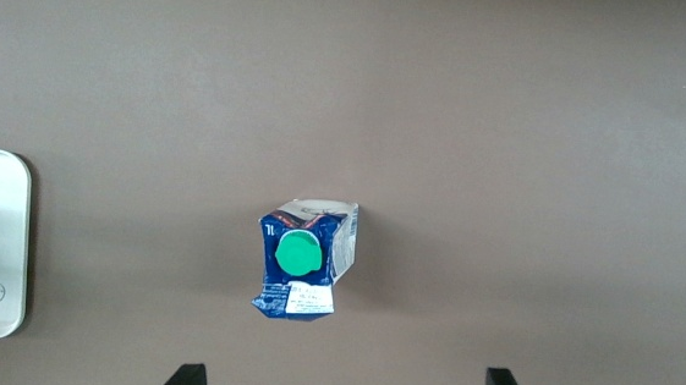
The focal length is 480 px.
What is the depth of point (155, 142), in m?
0.54
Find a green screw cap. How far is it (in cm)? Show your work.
Position in the image: (298, 253)
Opposite edges: (275, 253), (322, 253)
Size in pixels = 322 - 275 = 47 px
Physical size ≈ 3.4 cm
Depth = focal length · physical size / size in pixels = 480 · 3.4 / 47 = 34.7 cm
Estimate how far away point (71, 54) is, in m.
0.53
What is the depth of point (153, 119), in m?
0.53
